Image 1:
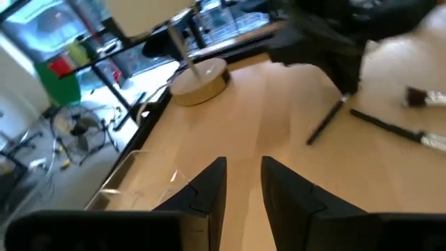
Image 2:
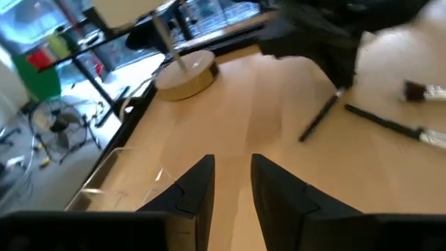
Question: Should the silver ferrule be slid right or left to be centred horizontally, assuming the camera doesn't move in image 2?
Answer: Left.

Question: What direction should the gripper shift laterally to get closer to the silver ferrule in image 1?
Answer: Right.

